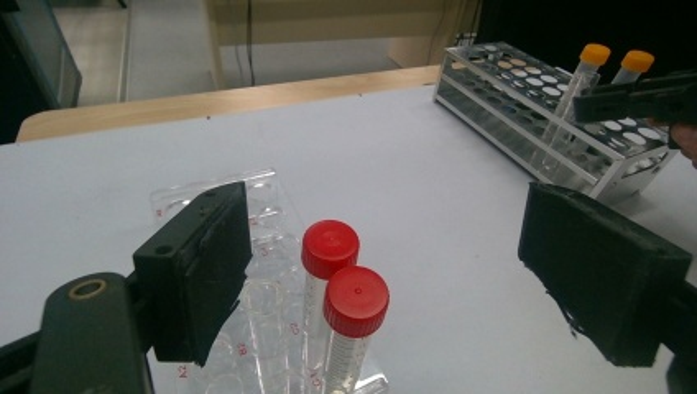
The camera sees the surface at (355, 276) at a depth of 12 centimeters.
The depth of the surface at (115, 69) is 197 centimeters.
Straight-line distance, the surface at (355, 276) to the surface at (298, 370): 6 centimeters.
